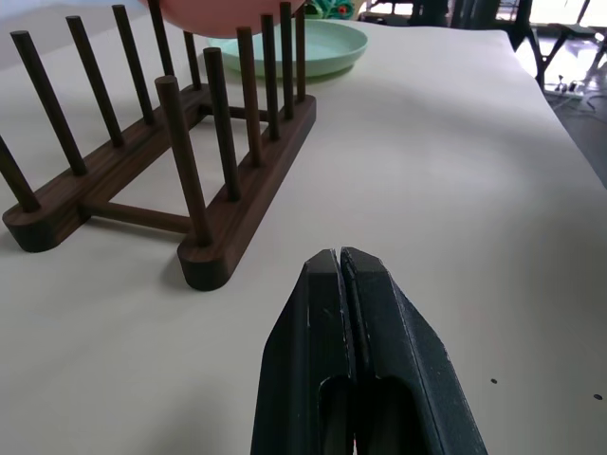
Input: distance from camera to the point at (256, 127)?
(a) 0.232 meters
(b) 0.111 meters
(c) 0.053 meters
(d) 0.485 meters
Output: a
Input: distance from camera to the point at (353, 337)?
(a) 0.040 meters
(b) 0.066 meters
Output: b
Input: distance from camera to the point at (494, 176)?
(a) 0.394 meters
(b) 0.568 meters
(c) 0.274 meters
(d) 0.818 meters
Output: c
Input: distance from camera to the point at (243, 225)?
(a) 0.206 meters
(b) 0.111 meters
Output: a
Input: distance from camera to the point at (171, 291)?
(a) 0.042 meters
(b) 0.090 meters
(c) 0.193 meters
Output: c
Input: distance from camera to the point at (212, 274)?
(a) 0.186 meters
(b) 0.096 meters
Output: a
